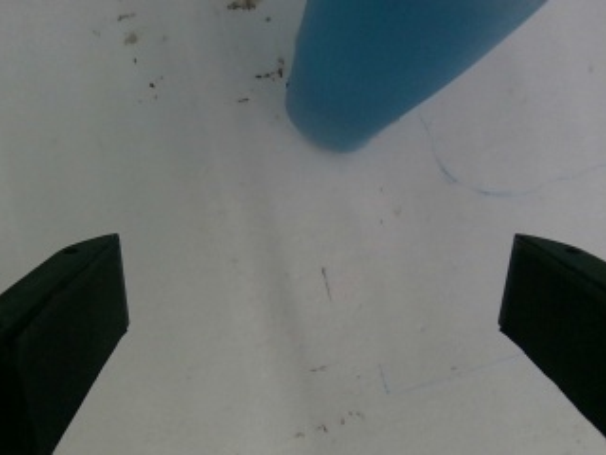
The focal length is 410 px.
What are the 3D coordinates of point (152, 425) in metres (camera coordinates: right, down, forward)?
(-0.070, 0.091, 0.185)

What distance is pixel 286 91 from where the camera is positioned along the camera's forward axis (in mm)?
179

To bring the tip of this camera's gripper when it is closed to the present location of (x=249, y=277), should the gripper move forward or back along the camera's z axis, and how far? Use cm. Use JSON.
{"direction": "forward", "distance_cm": 7.4}

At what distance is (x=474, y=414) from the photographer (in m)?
0.197

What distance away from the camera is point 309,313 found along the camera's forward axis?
18.9 cm

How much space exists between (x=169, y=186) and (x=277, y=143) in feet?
0.173

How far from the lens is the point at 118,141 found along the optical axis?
0.590ft

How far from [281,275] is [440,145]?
94mm

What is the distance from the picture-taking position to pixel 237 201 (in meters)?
0.185

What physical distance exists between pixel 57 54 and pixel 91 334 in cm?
15.5

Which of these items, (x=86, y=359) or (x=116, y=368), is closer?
(x=86, y=359)

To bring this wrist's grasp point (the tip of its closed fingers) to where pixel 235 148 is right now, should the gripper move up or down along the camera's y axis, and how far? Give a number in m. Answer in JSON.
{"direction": "up", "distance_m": 0.042}

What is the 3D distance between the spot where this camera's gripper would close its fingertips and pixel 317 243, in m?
0.076

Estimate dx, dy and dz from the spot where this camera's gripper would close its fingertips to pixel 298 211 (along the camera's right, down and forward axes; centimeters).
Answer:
(-0.4, -1.4, 7.5)

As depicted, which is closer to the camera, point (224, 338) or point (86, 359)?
point (86, 359)

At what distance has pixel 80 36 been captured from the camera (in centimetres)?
17.7

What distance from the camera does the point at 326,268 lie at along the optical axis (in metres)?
0.190

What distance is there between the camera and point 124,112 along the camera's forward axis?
0.589 feet

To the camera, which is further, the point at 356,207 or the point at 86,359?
the point at 356,207

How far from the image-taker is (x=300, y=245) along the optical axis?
0.617 feet

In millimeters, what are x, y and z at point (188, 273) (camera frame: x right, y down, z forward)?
(-52, 21, 184)

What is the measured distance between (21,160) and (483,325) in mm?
225

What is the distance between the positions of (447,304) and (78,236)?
0.564 ft

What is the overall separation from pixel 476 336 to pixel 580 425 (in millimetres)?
66

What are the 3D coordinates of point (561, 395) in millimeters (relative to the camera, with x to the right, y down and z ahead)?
(121, 79, 201)
